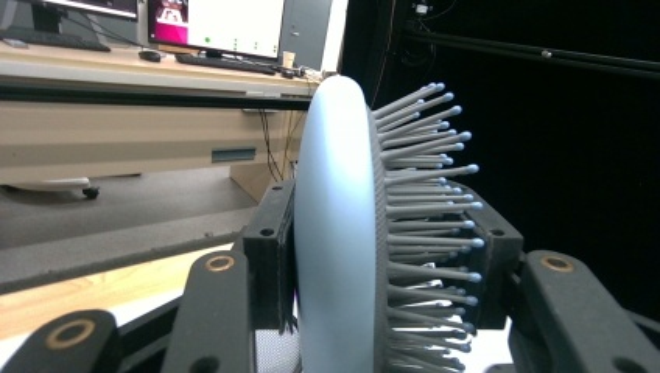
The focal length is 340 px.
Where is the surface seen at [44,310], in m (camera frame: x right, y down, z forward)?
(-0.321, 0.139, 0.376)

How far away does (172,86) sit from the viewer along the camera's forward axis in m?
1.23

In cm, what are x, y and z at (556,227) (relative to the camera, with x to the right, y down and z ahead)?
(73.3, 13.4, 108.8)

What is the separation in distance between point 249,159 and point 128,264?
0.67 meters

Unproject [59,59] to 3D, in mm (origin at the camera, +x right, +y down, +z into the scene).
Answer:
(-835, -391, 1033)

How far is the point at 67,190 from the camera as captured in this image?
1.70m

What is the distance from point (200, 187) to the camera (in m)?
2.01

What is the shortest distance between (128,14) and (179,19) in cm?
19.7

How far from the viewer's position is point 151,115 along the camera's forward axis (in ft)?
4.17

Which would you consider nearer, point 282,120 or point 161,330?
point 161,330

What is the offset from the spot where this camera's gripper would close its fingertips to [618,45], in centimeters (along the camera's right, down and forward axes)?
(75.4, -38.1, 77.6)

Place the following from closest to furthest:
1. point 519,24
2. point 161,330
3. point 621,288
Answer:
point 161,330
point 621,288
point 519,24

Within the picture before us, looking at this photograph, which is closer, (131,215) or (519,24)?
(519,24)

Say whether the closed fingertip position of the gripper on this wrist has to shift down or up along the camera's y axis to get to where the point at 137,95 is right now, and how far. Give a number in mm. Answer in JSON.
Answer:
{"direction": "up", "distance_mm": 260}

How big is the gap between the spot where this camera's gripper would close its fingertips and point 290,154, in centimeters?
164.1

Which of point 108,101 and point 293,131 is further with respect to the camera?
point 293,131

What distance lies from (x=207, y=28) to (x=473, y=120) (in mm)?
1236

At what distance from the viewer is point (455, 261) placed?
0.290ft

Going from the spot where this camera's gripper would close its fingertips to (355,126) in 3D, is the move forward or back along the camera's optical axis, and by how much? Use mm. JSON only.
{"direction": "back", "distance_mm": 32}

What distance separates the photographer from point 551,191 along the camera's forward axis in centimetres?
108.4

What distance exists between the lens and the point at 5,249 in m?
1.27

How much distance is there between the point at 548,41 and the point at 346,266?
1.24m

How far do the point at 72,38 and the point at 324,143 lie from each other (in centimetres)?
168.0

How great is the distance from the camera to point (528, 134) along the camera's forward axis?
3.664 ft

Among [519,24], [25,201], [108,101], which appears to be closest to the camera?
[108,101]

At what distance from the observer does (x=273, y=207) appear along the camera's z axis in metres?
0.10

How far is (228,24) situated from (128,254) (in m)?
1.12
